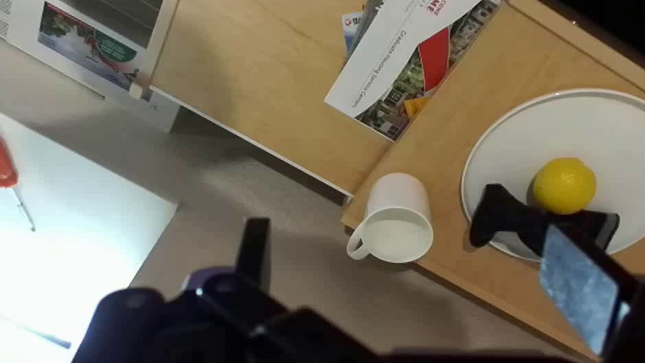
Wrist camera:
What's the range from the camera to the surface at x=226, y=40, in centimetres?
That's 69 cm.
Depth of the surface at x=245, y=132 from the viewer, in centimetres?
Its depth is about 77 cm.
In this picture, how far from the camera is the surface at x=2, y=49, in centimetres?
Around 87 cm.
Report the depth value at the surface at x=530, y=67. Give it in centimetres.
It's roughly 62 cm from the lens.
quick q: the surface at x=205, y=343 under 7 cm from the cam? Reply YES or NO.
NO
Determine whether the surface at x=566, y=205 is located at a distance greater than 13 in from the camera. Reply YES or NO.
YES
